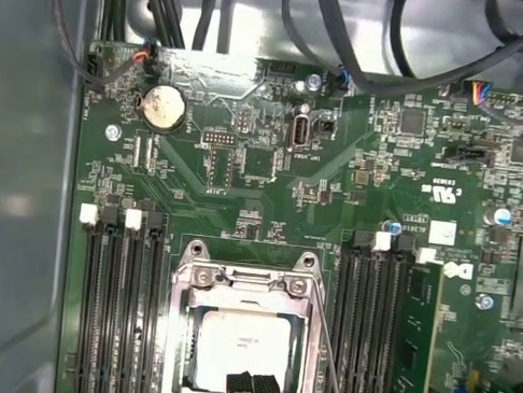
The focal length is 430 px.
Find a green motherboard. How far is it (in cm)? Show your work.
Location: (260, 159)
Opposite edges: (69, 256), (518, 256)
Size in the image = 518 - 69 = 449 px
Actual size ~ 22.9 cm
Depth = focal length * actual size / size in the image = 430 * 22.9 / 449 = 21.9 cm
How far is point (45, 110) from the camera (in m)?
0.174
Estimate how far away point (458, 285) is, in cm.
21.9
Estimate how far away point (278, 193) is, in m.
0.214
